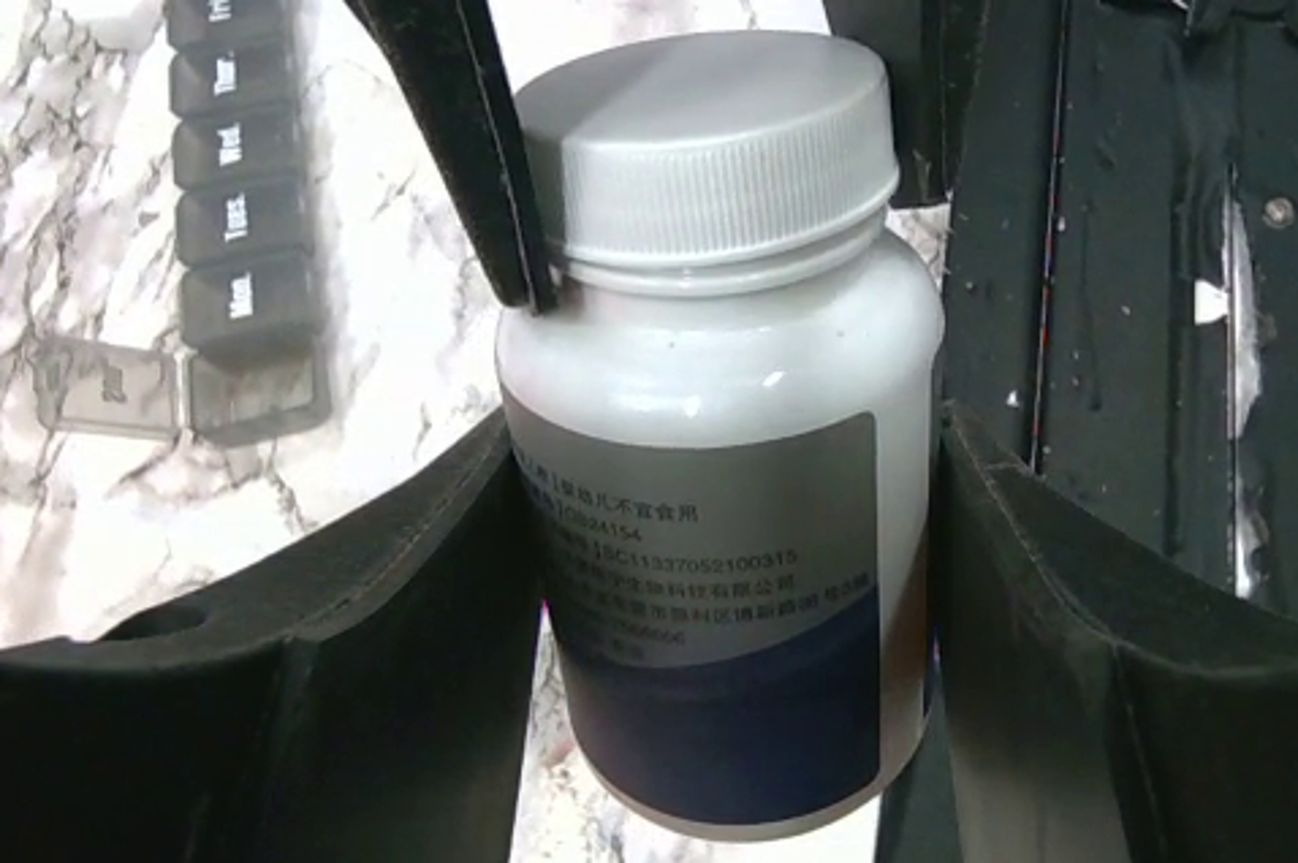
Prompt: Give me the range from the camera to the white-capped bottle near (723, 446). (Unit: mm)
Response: That's 99 mm.

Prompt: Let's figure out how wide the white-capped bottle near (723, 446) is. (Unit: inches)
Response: Around 2 in across.

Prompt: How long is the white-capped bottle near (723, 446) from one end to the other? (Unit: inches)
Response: Maybe 4 in.

